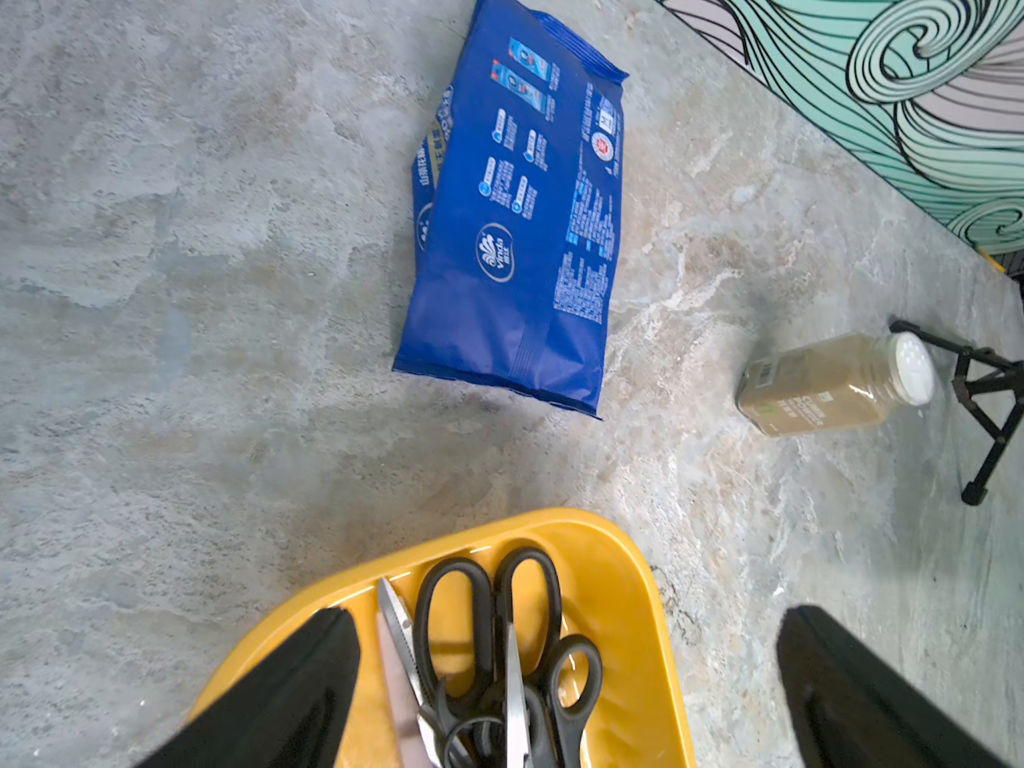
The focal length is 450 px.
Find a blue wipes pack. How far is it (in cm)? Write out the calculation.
Location: (517, 169)
Endpoints: (412, 182), (620, 208)
Apparent span = √((620 − 412)² + (208 − 182)²) = 210 px
True span ≈ 11.8 cm
Distance from the camera = focal length × true span / apparent span = 450 × 11.8 / 210 = 25.3 cm
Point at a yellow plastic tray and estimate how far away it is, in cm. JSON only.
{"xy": [637, 730], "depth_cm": 20.4}
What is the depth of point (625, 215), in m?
0.313
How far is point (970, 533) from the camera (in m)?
0.461
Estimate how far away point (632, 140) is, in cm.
33.0
